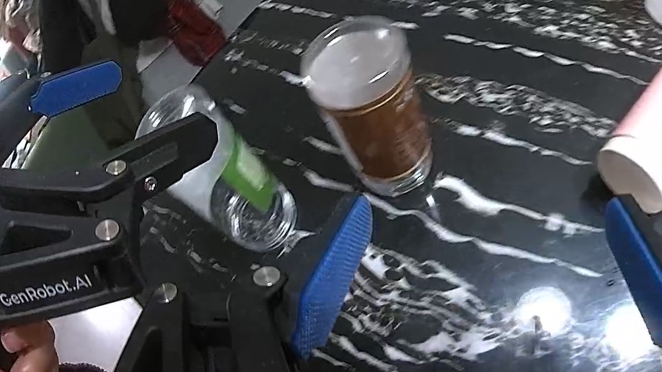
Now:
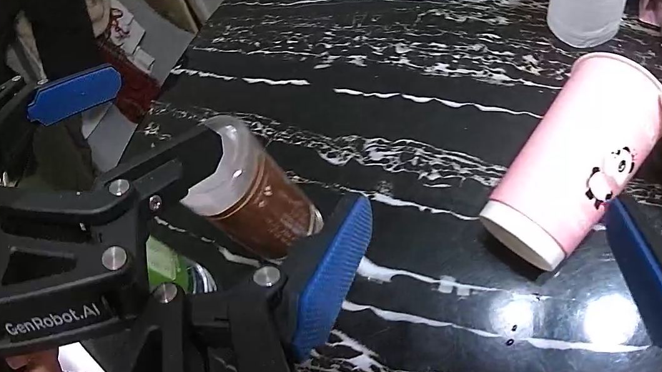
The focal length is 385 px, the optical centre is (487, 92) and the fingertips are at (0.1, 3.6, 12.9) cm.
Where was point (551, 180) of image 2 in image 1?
out of view
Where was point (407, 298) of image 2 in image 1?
[513, 233]
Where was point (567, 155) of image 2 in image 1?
out of view
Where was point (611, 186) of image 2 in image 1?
out of view
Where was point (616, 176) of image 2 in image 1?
out of view
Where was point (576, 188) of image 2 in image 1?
out of view
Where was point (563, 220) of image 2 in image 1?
out of view
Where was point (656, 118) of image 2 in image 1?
out of view
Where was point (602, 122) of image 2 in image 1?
out of view
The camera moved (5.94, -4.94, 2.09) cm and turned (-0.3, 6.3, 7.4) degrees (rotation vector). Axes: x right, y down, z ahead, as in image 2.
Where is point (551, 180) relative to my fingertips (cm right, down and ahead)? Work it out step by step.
Match in image 1: out of view, so can't triangulate
Depth by eye ~ 22.4 cm
Right of the camera ~ 3.9 cm
Down from the camera ~ 5.2 cm
From the fingertips = (right, down, depth) - fingertips = (3.9, 5.2, 22.4) - (0.1, 3.6, 12.9) = (3.8, 1.6, 9.5) cm
Between the fingers? no
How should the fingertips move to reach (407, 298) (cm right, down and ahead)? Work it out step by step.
Match in image 1: (513, 233)
Lens distortion: too large to triangulate
Depth by eye ~ 24.0 cm
Right of the camera ~ -5.7 cm
Down from the camera ~ 14.6 cm
From the fingertips = (right, down, depth) - fingertips = (-5.7, 14.6, 24.0) - (0.1, 3.6, 12.9) = (-5.8, 11.0, 11.1) cm
Between the fingers? no
